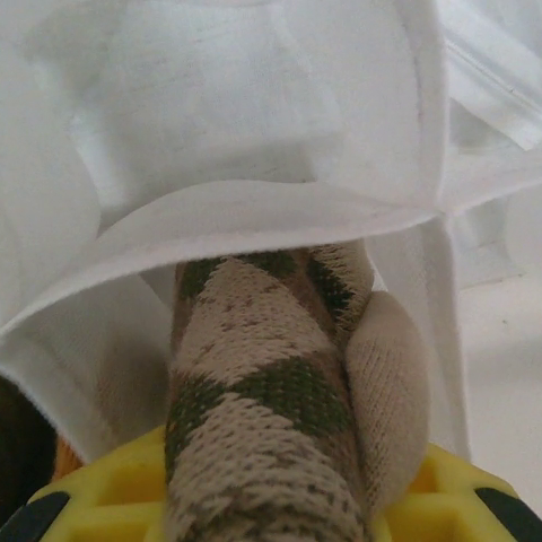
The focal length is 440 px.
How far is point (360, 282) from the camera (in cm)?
8.5
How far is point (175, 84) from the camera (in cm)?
14.4
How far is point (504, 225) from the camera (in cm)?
17.3
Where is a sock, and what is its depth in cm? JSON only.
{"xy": [385, 350], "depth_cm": 7.1}
